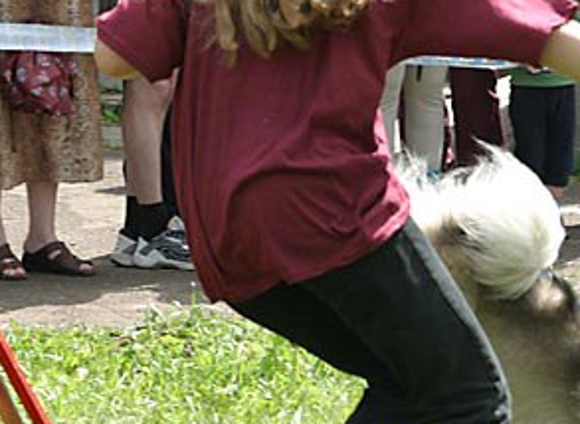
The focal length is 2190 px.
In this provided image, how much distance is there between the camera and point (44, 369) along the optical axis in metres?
6.39

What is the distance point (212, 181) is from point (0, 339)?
149 centimetres

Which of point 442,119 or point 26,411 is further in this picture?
point 442,119

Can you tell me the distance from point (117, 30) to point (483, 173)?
88 centimetres

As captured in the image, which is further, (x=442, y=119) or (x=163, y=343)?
(x=442, y=119)

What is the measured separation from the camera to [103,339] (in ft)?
22.3

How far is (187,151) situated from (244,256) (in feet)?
0.76

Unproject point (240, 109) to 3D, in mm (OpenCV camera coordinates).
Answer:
(-86, -178, 3820)

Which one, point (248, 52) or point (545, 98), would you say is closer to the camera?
point (248, 52)

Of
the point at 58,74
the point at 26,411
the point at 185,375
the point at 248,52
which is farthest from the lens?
the point at 58,74

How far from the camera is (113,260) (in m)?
8.24

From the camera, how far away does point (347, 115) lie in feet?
12.5

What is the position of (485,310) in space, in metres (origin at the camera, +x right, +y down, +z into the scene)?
(0.40, 0.20, 4.53)

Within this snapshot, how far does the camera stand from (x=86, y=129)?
8056 millimetres

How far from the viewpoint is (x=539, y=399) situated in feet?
14.9

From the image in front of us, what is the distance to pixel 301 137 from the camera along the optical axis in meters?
3.77

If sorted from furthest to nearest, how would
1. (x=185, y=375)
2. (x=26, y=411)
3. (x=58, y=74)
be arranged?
(x=58, y=74) → (x=185, y=375) → (x=26, y=411)

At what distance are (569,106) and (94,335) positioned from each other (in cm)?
296

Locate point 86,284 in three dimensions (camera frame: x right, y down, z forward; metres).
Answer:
(-0.73, 0.26, 7.87)

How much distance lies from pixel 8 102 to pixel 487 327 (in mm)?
3741

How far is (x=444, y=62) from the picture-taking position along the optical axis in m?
7.66

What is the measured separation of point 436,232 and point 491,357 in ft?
1.84

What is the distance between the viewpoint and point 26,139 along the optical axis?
799 centimetres
